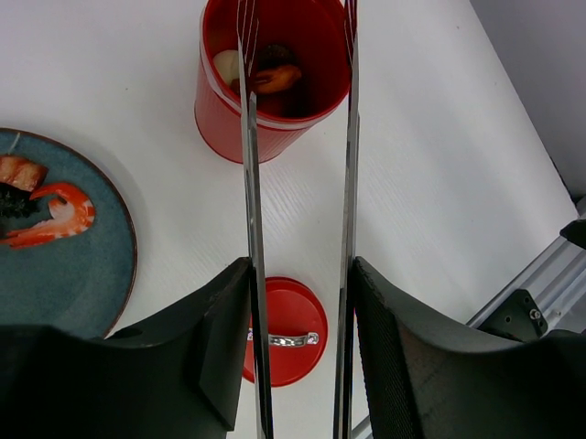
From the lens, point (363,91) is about 41.2 centimeters away.
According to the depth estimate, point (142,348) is 5.1 centimeters from the camera.
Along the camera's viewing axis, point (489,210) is 46.3 centimeters out.
